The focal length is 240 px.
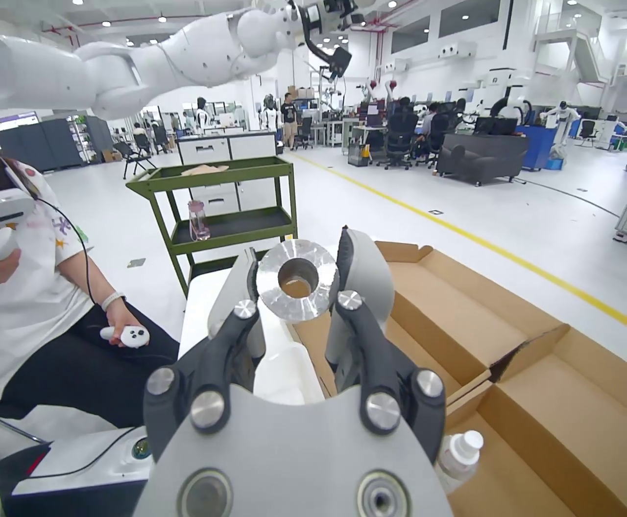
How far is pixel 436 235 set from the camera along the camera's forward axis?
1.901 metres

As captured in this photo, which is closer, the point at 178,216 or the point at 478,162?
the point at 178,216

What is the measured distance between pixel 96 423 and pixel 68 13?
307.18 inches

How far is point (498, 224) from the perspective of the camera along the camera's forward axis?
6.459ft

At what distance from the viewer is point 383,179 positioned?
3.498m

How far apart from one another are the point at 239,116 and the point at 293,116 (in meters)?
1.268

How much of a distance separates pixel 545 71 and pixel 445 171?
2832mm

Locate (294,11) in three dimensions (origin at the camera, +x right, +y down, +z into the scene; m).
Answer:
(-0.018, -0.436, 0.408)

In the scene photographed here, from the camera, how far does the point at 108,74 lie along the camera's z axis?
0.375 meters

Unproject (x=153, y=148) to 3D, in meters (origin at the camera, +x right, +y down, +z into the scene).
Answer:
(-3.304, -2.167, 5.034)

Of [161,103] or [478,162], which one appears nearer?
[478,162]

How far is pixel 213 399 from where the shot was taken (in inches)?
2.27

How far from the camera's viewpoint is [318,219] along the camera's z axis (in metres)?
2.379

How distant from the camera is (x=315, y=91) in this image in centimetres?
552.6

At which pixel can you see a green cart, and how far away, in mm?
(215, 177), 1019 mm

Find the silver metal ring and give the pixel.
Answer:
(275, 296)

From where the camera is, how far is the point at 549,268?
1413mm

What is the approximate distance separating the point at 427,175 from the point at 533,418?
12.701 ft

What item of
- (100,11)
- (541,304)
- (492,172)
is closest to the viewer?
(541,304)
